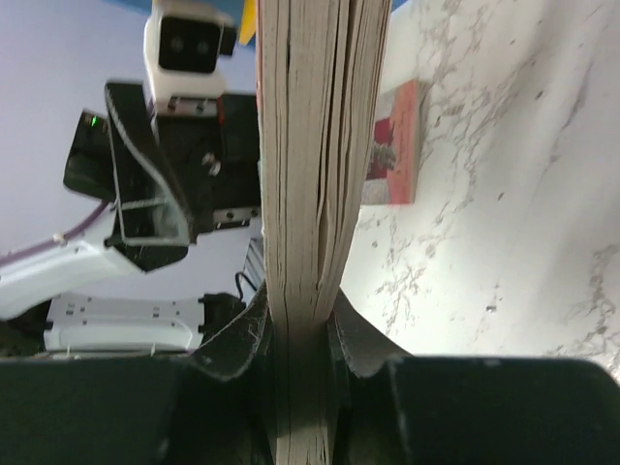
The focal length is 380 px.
How far does the camera sit from pixel (117, 161)? Answer in centimeters. -> 22.7
How far does the camera sit from pixel (351, 295)? Answer in centimeters. -> 47.9
How far does the camera sit from pixel (216, 71)? Answer in centimeters. -> 28.4
How far does the camera sit from pixel (48, 39)? Answer in centimeters. -> 63.7
How far does the camera sit from pixel (545, 435)? Answer in centimeters. -> 3.0
How far does the camera sit from pixel (346, 174)? Answer in centimeters. -> 8.4
Please tell me the depth of pixel (445, 163) as seen from the camera. Answer in centimeters. -> 35.8
Distance between pixel (351, 295) and pixel (48, 39) please
Answer in centimeters. -> 66.2
